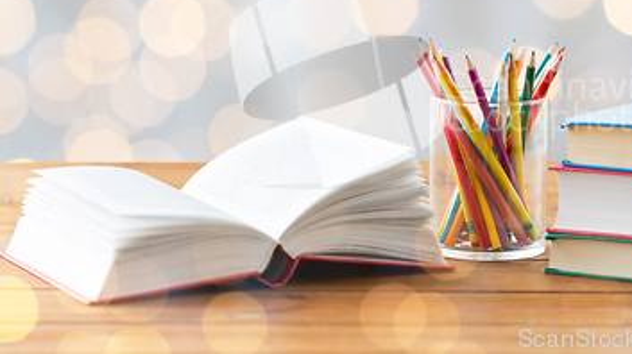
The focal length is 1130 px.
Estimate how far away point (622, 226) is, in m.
0.71
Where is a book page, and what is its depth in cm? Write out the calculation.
Position in the image: (289, 172)
Edge pixels: (185, 192), (407, 147)
Apparent span = sqrt((407 - 185)^2 + (192 - 147)^2) = 227 px
Physical span: about 15.4 cm
Distance from the camera = focal length * physical span / apparent span = 1130 * 15.4 / 227 = 76.7 cm
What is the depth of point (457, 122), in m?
0.75
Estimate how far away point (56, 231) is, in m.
0.72
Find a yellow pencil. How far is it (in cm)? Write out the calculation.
Position in the image: (486, 151)
Edge pixels: (435, 61), (536, 238)
Apparent span = sqrt((536 - 435)^2 + (238 - 61)^2) = 204 px
Physical span: about 13.4 cm
Distance from the camera = focal length * physical span / apparent span = 1130 * 13.4 / 204 = 74.2 cm
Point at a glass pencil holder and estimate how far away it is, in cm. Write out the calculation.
Position in the image: (489, 177)
Edge pixels: (471, 92), (495, 260)
Apparent span = sqrt((495 - 471)^2 + (260 - 92)^2) = 170 px
Physical span: about 11.3 cm
Distance from the camera = focal length * physical span / apparent span = 1130 * 11.3 / 170 = 75.1 cm
